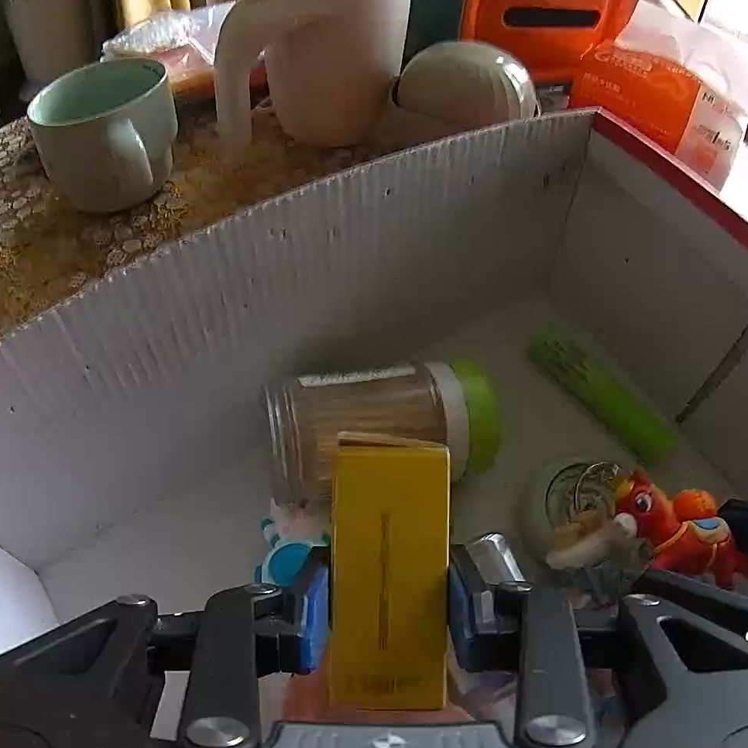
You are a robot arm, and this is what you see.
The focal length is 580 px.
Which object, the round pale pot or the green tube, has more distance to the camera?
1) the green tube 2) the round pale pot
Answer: 2
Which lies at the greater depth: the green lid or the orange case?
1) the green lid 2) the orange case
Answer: 2
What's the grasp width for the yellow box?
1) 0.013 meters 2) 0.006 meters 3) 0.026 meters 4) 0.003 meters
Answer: 3
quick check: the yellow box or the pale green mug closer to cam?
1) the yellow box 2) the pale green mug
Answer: 1
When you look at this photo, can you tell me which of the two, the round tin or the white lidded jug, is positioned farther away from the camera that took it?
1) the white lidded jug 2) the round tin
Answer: 1
